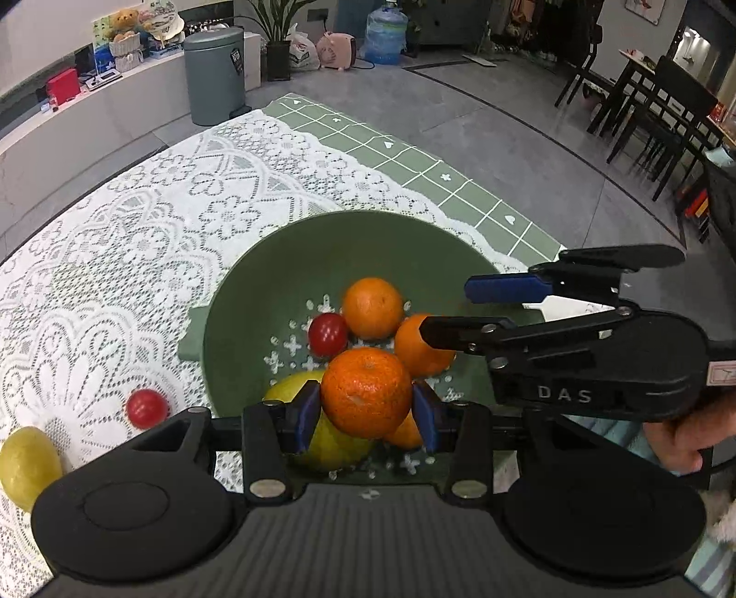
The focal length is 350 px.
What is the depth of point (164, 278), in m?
0.275
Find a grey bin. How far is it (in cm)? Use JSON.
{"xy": [213, 54], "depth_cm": 91.6}
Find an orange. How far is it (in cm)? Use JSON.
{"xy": [366, 385], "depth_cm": 13.5}
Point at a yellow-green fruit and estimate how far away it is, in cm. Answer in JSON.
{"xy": [333, 449], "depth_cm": 18.0}
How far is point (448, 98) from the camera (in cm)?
163.2
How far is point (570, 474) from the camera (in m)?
0.057
